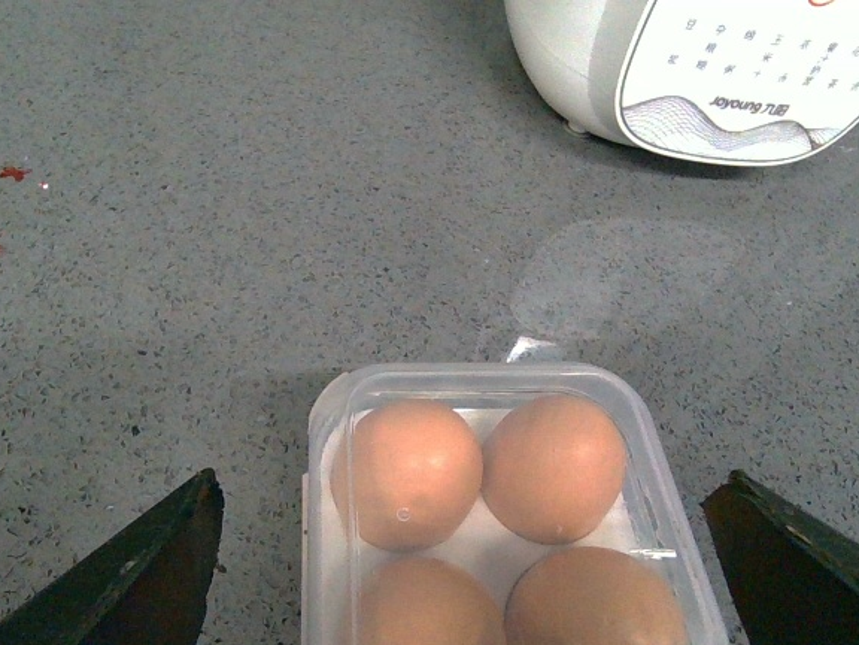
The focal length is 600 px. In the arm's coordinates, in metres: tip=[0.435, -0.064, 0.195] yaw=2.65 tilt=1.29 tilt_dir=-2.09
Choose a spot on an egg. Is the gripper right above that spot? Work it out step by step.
Egg: pixel (555, 454)
Spot straight below the gripper: (425, 602)
Gap right in the image: about 0.036 m
Gap up in the image: about 0.042 m
Image right, in the arm's axes = (cos(yaw), sin(yaw)) = (cos(2.65), sin(2.65)) = (-0.882, 0.472)
Image up, in the arm's axes = (-sin(yaw), cos(yaw)) = (-0.472, -0.882)
Move = gap right * image right + gap up * image up = 0.036 * (-0.882, 0.472) + 0.042 * (-0.472, -0.882) = (-0.052, -0.020) m
Target = tip + move = (0.435, -0.064) + (-0.052, -0.020) = (0.383, -0.084) m
Length of the move = sqrt((-0.052)^2 + (-0.020)^2) = 0.056 m
Lined up (within 0.02 m)? 0.056 >= 0.02, so no
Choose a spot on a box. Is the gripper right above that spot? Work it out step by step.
Box: pixel (644, 526)
Spot straight below the gripper: (425, 602)
Gap right in the image: about 0.060 m
Gap up in the image: about 0.025 m
Image right, in the arm's axes = (cos(yaw), sin(yaw)) = (cos(2.65), sin(2.65)) = (-0.882, 0.472)
Image up, in the arm's axes = (-sin(yaw), cos(yaw)) = (-0.472, -0.882)
Move = gap right * image right + gap up * image up = 0.060 * (-0.882, 0.472) + 0.025 * (-0.472, -0.882) = (-0.065, 0.006) m
Target = tip + move = (0.435, -0.064) + (-0.065, 0.006) = (0.370, -0.058) m
Length of the move = sqrt((-0.065)^2 + 0.006^2) = 0.065 m
Lined up (within 0.02 m)? 0.065 >= 0.02, so no
